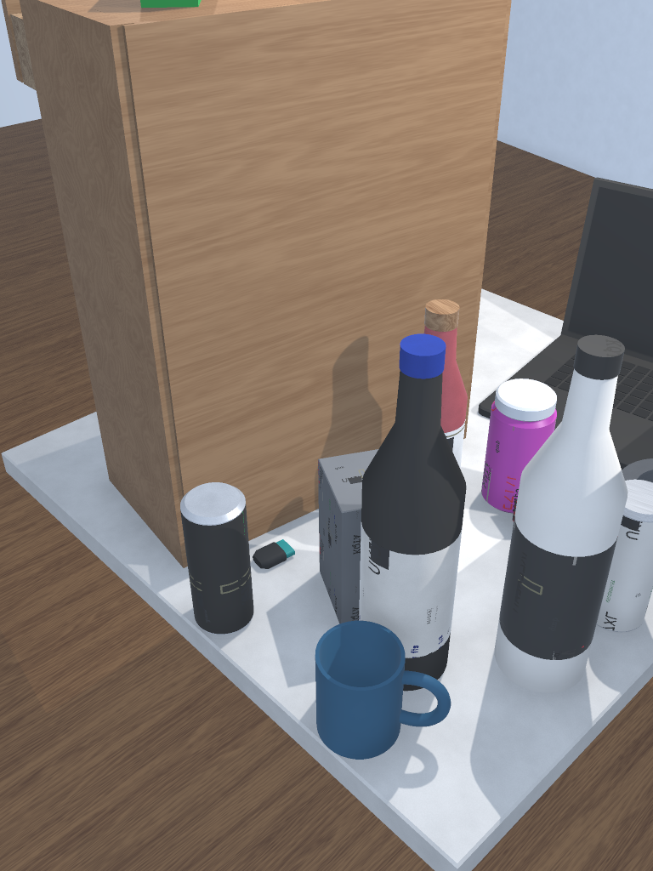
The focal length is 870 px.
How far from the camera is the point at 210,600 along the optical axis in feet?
2.418

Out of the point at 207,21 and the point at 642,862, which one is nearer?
the point at 207,21

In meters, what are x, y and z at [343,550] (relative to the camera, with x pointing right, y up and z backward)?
(0.014, -0.095, -0.718)

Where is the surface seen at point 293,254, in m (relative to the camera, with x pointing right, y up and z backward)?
(-0.027, 0.151, -0.732)

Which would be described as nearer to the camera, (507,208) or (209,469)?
(209,469)

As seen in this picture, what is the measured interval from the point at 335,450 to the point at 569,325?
0.464m

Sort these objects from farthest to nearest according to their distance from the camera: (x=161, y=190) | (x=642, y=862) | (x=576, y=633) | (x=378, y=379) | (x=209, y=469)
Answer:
(x=642, y=862)
(x=378, y=379)
(x=209, y=469)
(x=576, y=633)
(x=161, y=190)

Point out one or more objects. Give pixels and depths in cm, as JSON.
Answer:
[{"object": "bottle", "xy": [413, 517], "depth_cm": 60.9}]

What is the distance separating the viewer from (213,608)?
2.435ft

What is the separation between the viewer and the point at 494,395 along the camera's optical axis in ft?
3.485

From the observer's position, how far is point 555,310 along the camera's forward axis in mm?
3066

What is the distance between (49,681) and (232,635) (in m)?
1.136

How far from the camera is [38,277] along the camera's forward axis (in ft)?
10.886

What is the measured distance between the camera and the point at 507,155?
4511mm

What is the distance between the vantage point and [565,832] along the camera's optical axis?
148.0 centimetres

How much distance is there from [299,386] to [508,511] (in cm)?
25.7

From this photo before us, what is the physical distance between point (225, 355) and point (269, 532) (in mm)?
216

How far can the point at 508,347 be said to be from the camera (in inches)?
46.58
